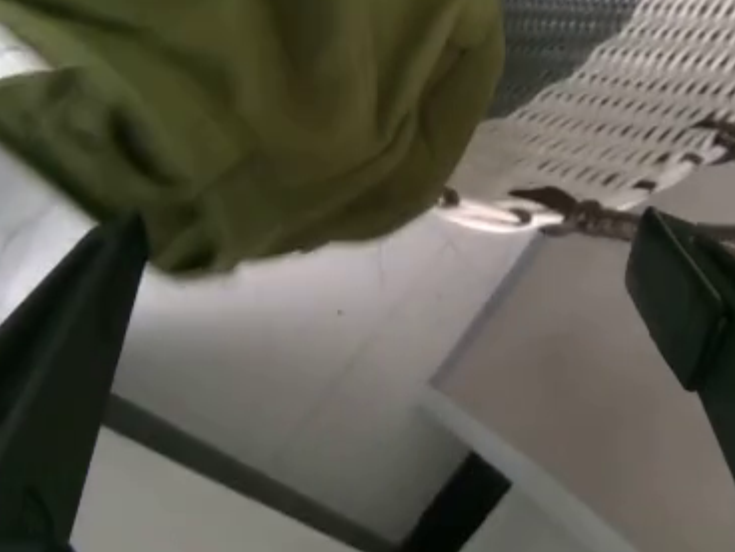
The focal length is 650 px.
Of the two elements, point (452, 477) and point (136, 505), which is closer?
point (136, 505)

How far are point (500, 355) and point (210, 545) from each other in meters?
0.48

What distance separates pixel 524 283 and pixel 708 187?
277mm

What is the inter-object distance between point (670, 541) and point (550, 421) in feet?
0.63

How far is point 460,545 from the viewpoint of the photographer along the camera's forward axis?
105.8 centimetres

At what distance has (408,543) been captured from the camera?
43.71 inches

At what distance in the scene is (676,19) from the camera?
45.9 centimetres

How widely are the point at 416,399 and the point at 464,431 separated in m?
0.10

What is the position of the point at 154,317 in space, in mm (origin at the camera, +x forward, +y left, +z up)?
(700, 233, -44)

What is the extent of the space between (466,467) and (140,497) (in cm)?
64.3

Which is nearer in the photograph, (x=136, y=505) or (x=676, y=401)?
(x=136, y=505)

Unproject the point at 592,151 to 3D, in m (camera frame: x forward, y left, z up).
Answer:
(0.340, -0.118, 0.066)

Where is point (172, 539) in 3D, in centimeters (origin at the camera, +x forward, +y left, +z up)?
(60.6, 18.3, -24.6)

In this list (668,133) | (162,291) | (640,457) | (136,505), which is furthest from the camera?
(640,457)

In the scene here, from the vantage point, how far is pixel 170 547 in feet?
1.96

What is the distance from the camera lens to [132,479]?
61.0 centimetres

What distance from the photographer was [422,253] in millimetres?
892

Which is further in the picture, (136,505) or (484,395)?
(484,395)

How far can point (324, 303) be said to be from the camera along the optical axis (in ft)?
2.72

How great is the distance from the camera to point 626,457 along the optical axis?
813mm

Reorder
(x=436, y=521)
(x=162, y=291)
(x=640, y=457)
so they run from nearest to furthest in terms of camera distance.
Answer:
1. (x=162, y=291)
2. (x=640, y=457)
3. (x=436, y=521)

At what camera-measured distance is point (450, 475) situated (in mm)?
1123

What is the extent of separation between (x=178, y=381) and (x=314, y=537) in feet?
0.88
